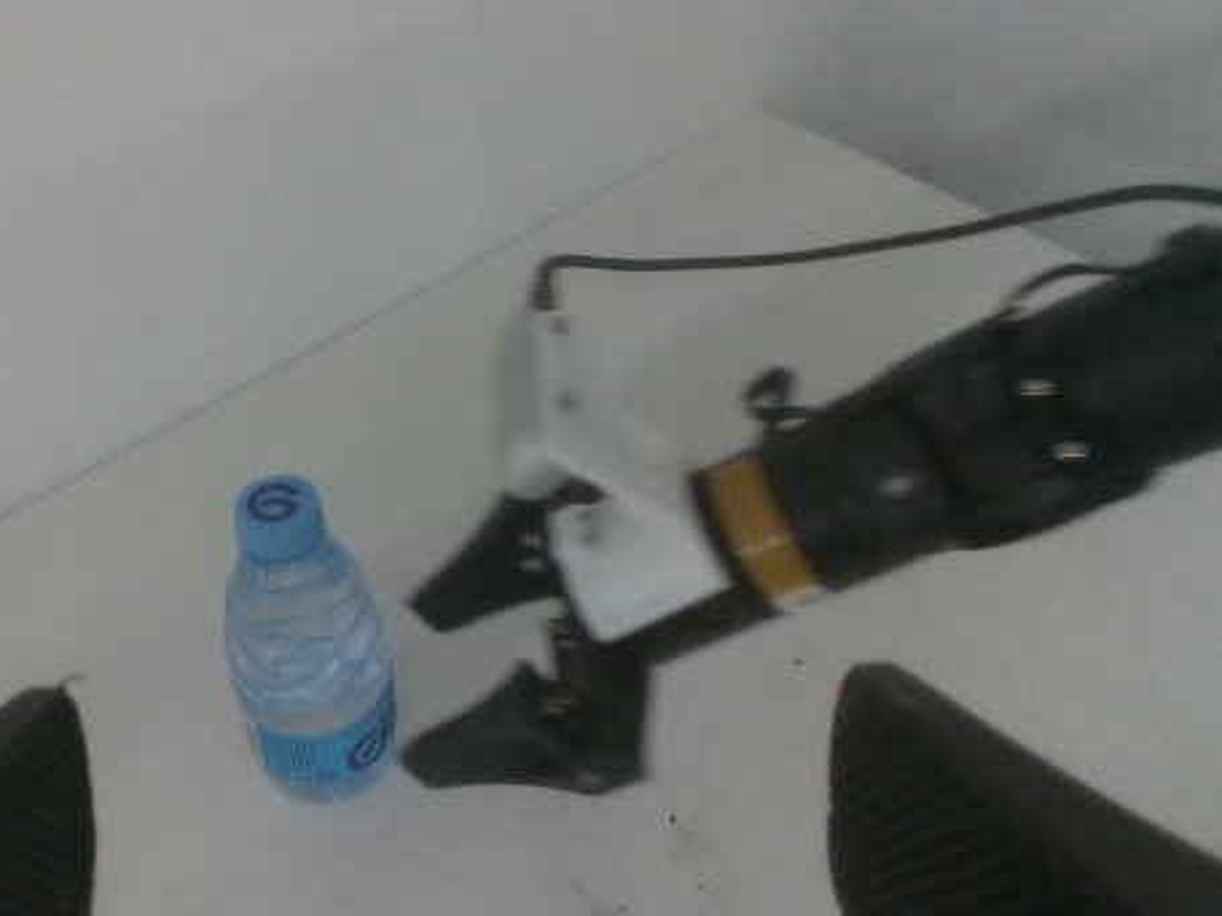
Input: Width across the bottle, please. Answer in m. Roughly is fine. Number only.
Output: 0.06
Input: The bottle — depth (m)? Roughly is fine. Number only.
Output: 0.46
